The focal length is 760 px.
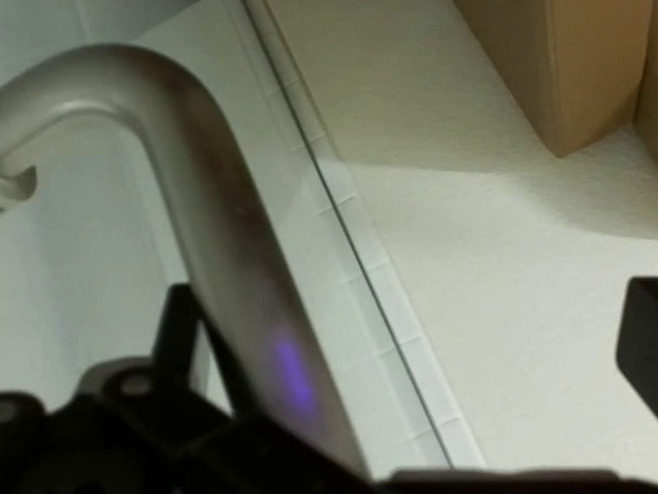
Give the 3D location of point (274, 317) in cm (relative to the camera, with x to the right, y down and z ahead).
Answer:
(-1.0, 1.3, 14.1)

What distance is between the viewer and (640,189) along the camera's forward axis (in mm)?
992

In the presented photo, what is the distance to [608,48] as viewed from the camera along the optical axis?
28.67 inches

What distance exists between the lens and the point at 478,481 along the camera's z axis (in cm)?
9.8

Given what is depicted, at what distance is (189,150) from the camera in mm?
158

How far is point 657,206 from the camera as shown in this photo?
0.981 metres

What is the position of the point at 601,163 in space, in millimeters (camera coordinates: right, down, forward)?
(354, -110, 1015)

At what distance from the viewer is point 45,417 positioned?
10.6cm

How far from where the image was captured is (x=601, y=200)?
1.007m

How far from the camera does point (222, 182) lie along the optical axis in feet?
0.504

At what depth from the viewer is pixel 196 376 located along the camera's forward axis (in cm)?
12.9
